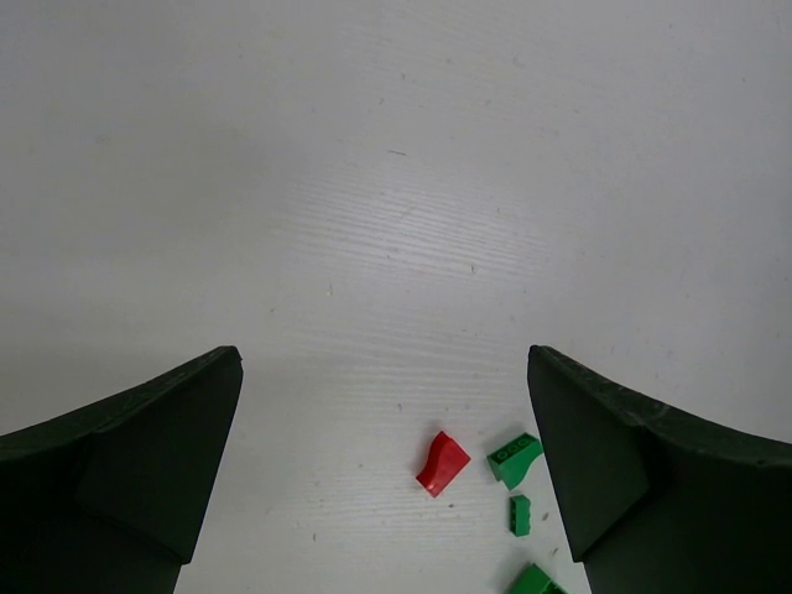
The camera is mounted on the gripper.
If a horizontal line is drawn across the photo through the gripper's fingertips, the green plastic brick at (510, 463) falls below it.
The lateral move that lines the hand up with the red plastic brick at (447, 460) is 3.4 cm to the right.
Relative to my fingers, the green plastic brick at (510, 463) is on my right.
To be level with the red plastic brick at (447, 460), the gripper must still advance 2.5 cm.
